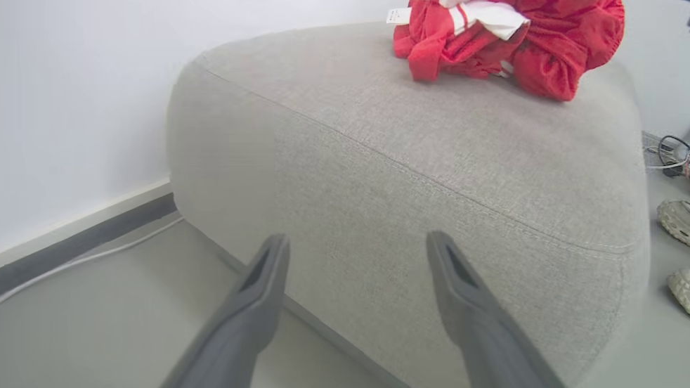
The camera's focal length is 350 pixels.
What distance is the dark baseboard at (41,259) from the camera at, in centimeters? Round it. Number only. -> 51
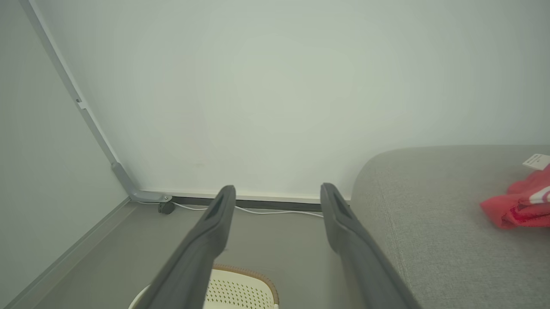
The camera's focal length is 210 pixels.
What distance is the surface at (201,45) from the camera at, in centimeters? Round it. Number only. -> 57
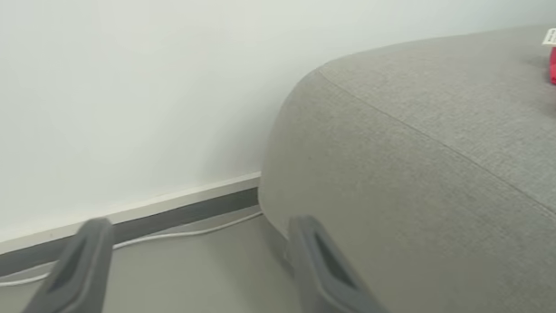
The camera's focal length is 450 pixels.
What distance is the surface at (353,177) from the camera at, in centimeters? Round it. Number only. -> 49
